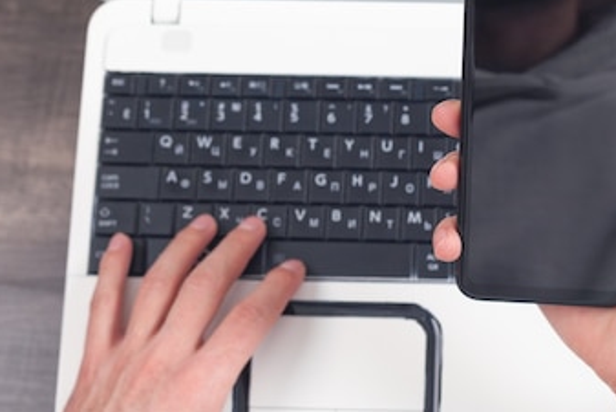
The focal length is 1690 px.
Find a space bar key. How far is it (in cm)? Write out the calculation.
Position in the image: (344, 259)
Edges: (267, 253), (412, 262)
Size in the image = √((412 - 267)² + (262 - 253)²) = 145 px
True size ≈ 7.3 cm
Depth = focal length · true size / size in the image = 1690 · 7.3 / 145 = 85.1 cm
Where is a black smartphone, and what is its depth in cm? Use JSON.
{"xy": [554, 125], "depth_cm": 75.6}
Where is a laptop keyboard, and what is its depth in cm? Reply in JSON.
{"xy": [375, 173], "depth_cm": 86.3}
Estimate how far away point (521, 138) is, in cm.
75.9
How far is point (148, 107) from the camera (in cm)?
87.1
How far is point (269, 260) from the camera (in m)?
0.857
